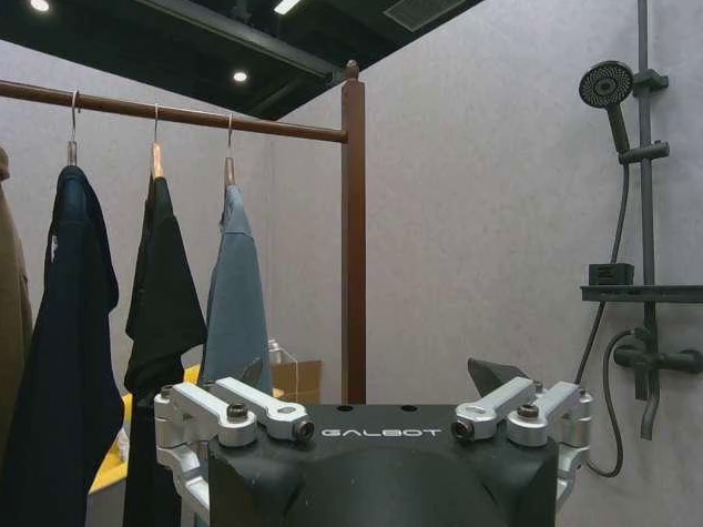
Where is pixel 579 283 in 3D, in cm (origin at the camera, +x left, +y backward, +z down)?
(-66.4, -126.5, 5.8)

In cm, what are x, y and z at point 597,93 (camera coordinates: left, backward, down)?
(-61.2, -108.2, -42.3)

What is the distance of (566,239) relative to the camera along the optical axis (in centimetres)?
130.4

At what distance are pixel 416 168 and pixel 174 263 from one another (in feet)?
4.62

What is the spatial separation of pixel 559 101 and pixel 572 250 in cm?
46.6

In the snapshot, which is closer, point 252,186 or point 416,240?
point 416,240

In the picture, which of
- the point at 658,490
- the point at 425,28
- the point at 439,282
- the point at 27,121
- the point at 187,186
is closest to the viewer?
the point at 658,490

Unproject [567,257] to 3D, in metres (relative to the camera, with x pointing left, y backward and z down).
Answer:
(-0.644, -1.298, -0.017)

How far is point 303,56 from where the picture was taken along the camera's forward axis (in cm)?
421.5

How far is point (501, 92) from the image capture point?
149.9 cm

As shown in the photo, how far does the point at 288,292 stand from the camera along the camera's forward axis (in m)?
2.45

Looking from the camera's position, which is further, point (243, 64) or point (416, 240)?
point (243, 64)

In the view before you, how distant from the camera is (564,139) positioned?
1324 mm

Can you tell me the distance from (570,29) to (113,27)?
5059 mm

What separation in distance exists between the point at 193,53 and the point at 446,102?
15.017ft

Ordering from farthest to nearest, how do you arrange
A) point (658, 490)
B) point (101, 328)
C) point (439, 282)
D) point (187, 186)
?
point (187, 186)
point (439, 282)
point (658, 490)
point (101, 328)

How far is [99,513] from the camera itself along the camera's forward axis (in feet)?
3.95

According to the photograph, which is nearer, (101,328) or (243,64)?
(101,328)

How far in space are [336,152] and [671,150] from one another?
1398 mm

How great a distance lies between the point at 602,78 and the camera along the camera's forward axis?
3.461ft

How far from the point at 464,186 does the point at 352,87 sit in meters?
0.89

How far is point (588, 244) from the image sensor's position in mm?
1254

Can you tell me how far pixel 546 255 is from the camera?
1345 millimetres
